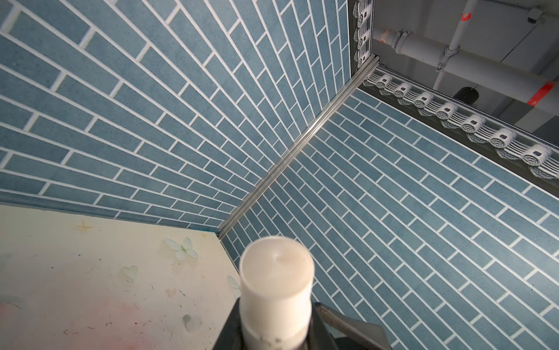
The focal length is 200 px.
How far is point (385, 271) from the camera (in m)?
0.616
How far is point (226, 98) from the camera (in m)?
0.514
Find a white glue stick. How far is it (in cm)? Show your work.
Pixel: (276, 266)
Edge pixels: (241, 293), (310, 293)
Span in pixels = 310 - 241 = 69 px
Real span: about 2.2 cm
Depth = focal length * real span / span in pixels = 200 * 2.2 / 69 = 6.4 cm
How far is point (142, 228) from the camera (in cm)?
55.7
